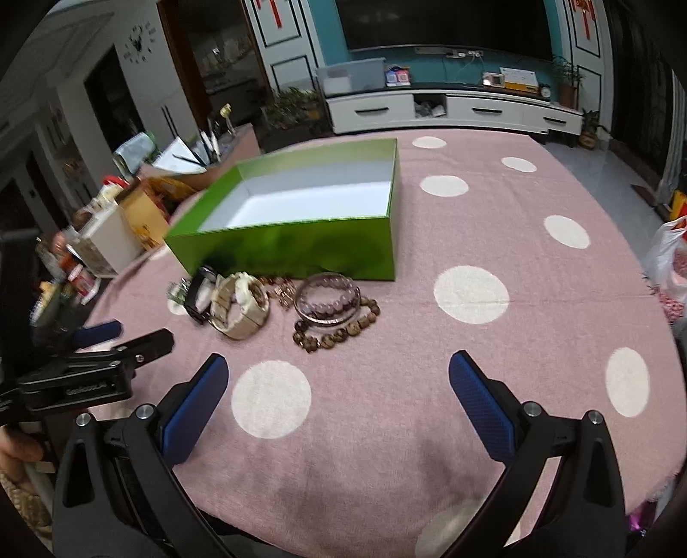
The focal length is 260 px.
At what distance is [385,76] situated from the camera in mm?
1424

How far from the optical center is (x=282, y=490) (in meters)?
0.139

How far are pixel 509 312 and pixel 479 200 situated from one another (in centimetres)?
18.5

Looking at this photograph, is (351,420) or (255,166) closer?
(351,420)

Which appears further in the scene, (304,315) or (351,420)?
(304,315)

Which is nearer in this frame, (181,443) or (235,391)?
(181,443)

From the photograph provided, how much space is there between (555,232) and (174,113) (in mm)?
3099

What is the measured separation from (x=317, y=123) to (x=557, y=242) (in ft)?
6.498

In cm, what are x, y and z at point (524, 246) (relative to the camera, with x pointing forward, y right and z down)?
(24.4, 20.7, -3.6)

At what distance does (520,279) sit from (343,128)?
185.7 centimetres

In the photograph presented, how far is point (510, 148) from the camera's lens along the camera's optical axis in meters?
0.420

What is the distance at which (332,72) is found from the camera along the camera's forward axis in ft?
4.626

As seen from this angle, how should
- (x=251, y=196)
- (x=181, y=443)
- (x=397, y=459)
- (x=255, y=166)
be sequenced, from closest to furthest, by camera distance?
(x=181, y=443) → (x=397, y=459) → (x=255, y=166) → (x=251, y=196)

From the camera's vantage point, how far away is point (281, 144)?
1709 millimetres

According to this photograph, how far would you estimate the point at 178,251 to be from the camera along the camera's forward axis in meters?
0.289

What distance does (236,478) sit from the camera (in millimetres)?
147

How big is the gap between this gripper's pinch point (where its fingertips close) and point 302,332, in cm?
10.5

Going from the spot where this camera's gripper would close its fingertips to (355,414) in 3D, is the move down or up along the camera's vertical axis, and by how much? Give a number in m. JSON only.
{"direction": "down", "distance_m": 0.061}

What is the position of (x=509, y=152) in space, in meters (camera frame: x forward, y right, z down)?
(0.409, 0.342, -0.255)

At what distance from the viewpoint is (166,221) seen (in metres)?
0.441

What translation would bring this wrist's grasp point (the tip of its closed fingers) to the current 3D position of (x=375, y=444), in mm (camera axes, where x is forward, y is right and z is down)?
(26, 23, 77)

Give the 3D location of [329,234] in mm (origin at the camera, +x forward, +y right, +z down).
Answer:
(224, -9, -38)

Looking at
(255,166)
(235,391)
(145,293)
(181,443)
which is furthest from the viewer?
(255,166)

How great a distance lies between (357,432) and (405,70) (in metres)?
2.050

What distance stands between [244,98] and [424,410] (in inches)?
156.93

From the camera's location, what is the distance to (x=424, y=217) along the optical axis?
1.017 feet

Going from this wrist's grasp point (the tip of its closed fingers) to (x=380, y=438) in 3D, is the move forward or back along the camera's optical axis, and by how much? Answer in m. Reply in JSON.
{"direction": "forward", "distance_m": 0.028}
